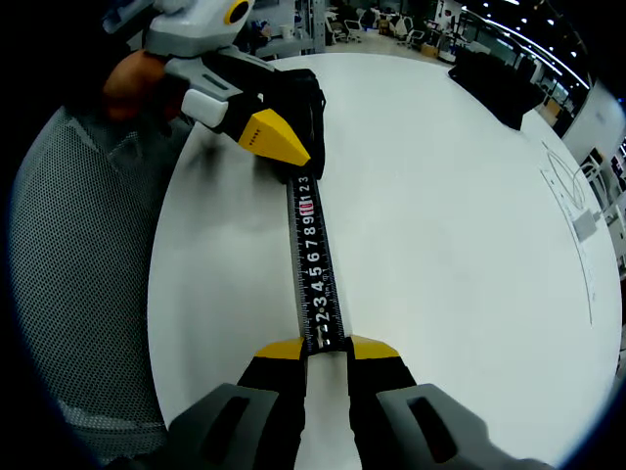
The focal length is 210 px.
What is the distance between the camera and the blade at (311, 265)? Tell me briefly. -> Looks like 13.1 centimetres.
Can you tell how far pixel (394, 118) is from the camera? Answer in a sentence. -> It's about 21.9 centimetres away.
Estimate the camera's range to pixel (222, 250). Tell me briefly. -> Depth: 15.4 centimetres.
From pixel (221, 282), how far is the blade at (311, 265)? Tell me briefly. -> Approximately 7.2 centimetres.
What is the depth value of pixel (236, 343)? Tell me briefly. -> 12.4 centimetres, roughly.
